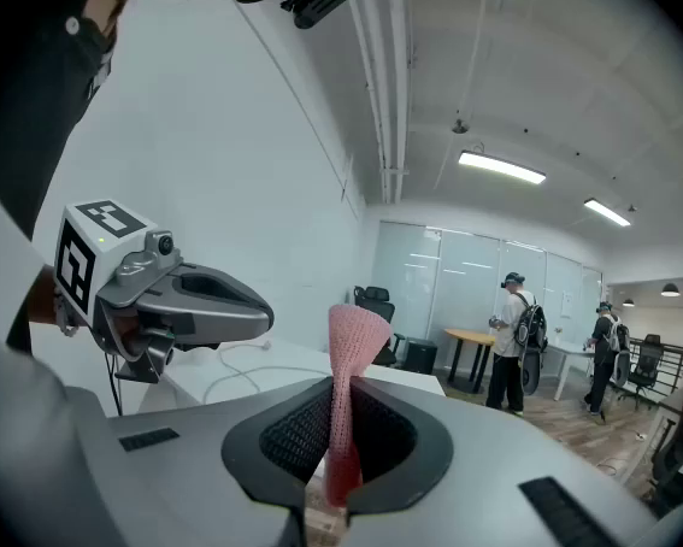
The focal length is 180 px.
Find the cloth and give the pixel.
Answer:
(353, 352)

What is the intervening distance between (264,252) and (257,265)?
0.087 metres

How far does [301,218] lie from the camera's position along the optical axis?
1.261m

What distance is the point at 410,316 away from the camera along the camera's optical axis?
2.960 meters

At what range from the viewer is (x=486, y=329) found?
2599 millimetres

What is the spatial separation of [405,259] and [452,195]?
156.6cm

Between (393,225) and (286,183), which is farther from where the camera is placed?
(393,225)

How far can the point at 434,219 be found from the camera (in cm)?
302.3

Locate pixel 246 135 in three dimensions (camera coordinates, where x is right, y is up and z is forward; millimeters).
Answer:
(-432, 631, 677)

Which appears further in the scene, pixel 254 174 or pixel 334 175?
pixel 334 175

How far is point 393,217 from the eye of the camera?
3.182 meters

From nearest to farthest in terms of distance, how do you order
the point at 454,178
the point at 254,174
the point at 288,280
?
1. the point at 254,174
2. the point at 288,280
3. the point at 454,178

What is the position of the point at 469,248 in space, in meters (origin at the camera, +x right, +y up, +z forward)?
(2.273, 0.477, 2.840)

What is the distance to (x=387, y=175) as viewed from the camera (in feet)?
7.939

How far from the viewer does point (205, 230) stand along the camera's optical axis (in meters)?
0.591

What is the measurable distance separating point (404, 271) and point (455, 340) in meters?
1.535

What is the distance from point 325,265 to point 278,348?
1.073 meters

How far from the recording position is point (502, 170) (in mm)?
1709
